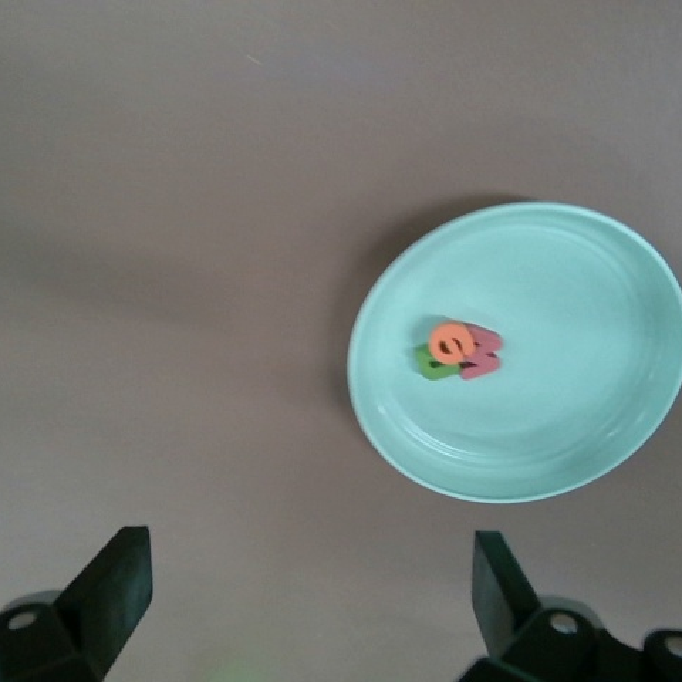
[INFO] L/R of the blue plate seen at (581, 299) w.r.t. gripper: right
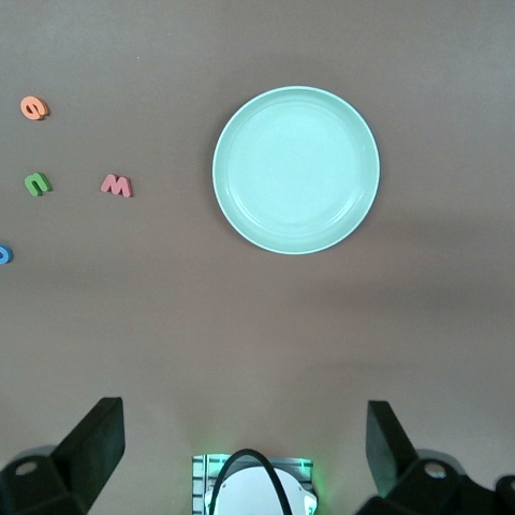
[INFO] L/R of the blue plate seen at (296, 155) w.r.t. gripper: right
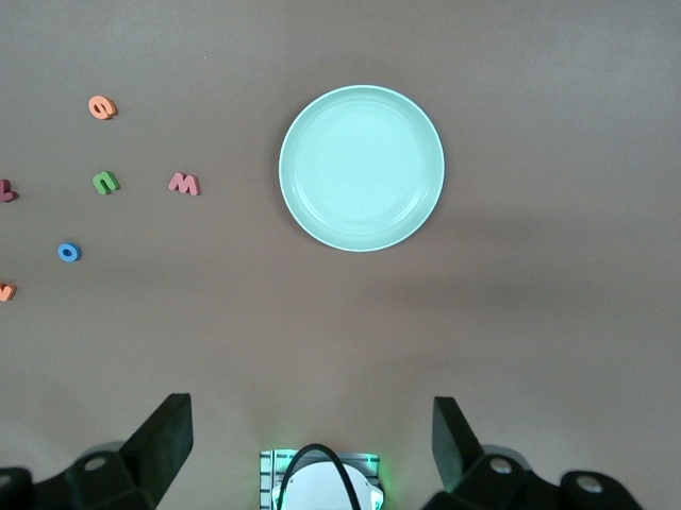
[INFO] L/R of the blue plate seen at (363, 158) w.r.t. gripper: right
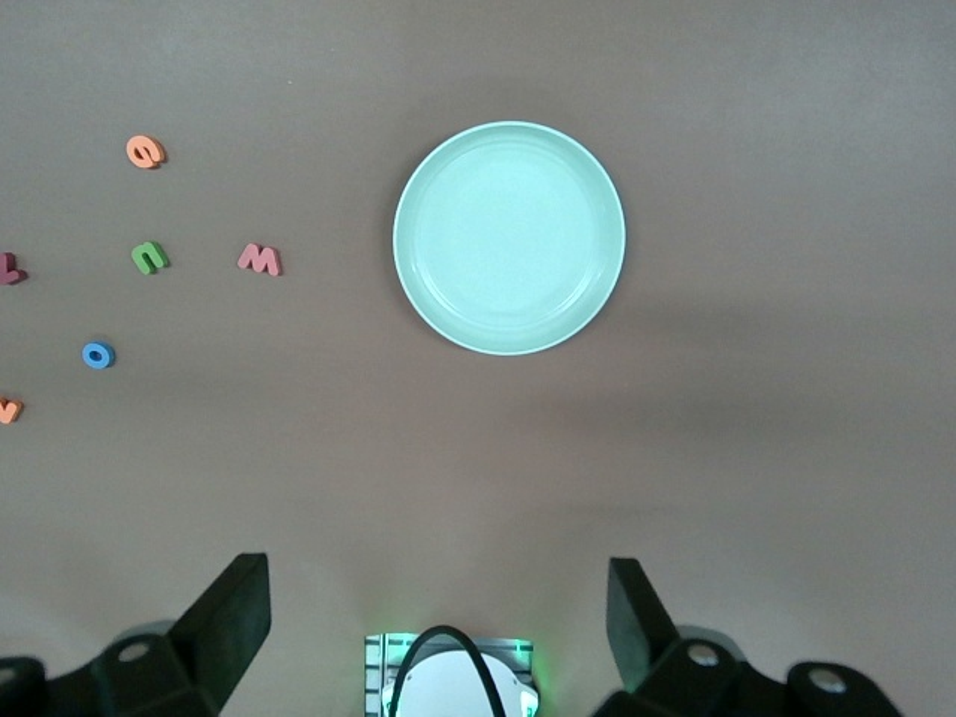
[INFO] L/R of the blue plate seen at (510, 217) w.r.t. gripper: right
